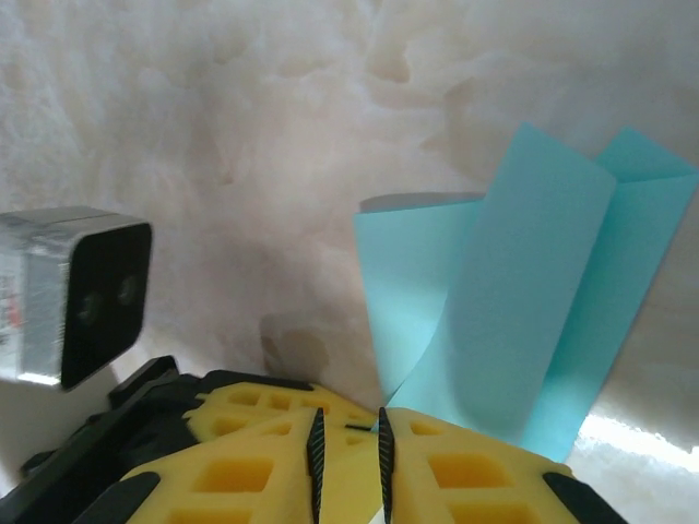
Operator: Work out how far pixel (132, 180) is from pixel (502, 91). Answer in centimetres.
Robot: ~20.1 centimetres
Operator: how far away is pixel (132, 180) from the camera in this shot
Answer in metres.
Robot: ~0.229 metres
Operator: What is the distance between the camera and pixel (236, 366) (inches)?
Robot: ~7.8 inches
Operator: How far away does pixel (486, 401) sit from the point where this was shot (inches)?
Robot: ~4.4 inches
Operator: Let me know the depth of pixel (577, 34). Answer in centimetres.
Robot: ~8.5 centimetres
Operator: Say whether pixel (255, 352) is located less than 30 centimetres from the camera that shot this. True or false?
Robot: true
